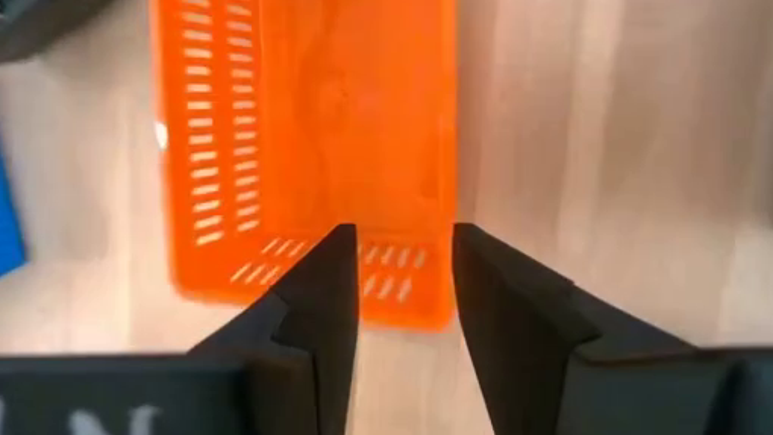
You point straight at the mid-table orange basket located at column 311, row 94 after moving 3cm to the left and 1cm up.
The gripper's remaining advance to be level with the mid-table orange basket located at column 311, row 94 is 12cm.
